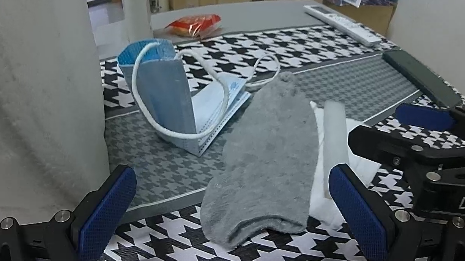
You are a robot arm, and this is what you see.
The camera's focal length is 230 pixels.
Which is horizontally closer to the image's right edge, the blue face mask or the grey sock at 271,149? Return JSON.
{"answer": "the grey sock"}

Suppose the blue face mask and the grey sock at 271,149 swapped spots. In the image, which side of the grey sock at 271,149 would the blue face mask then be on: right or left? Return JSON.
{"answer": "right"}

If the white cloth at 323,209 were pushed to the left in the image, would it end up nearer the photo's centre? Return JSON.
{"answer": "yes"}

